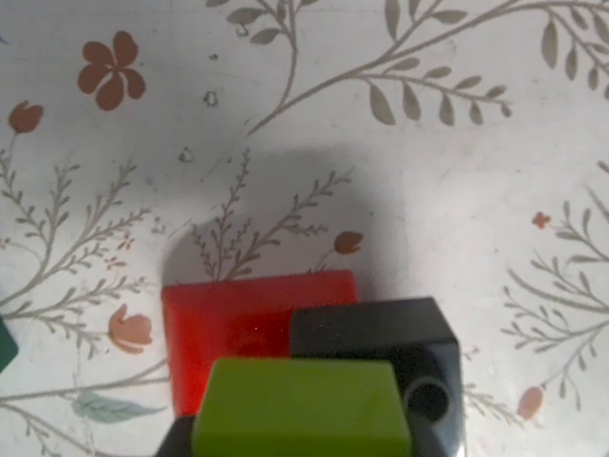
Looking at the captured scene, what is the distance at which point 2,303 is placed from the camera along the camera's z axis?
0.14m

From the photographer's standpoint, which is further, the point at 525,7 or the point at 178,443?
the point at 525,7

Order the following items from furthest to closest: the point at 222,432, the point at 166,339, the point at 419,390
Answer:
the point at 166,339 → the point at 419,390 → the point at 222,432

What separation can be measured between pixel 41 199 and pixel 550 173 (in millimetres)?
124

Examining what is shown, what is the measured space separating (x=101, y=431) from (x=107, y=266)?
41mm

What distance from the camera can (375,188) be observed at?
13.8cm

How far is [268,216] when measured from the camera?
140 mm

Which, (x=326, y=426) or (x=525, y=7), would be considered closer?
(x=326, y=426)

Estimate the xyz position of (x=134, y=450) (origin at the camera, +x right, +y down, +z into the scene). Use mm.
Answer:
(-44, 52, 155)

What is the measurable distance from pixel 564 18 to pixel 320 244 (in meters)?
0.08

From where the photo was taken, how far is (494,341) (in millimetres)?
150

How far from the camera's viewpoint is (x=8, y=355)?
0.471 ft

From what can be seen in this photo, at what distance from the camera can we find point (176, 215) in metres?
0.14

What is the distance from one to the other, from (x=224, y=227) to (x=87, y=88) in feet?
0.15

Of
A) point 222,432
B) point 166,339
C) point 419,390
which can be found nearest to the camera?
point 222,432

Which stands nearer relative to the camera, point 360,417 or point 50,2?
point 360,417

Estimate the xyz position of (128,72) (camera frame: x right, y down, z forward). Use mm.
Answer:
(-42, -35, 129)

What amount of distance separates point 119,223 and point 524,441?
0.379 ft

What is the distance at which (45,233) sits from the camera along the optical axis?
140 mm

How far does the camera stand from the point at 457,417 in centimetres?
11.7

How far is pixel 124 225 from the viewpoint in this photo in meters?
0.14

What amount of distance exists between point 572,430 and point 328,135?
9.6 cm

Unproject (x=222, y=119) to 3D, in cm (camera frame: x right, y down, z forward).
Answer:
(-2.0, -2.5, 13.3)
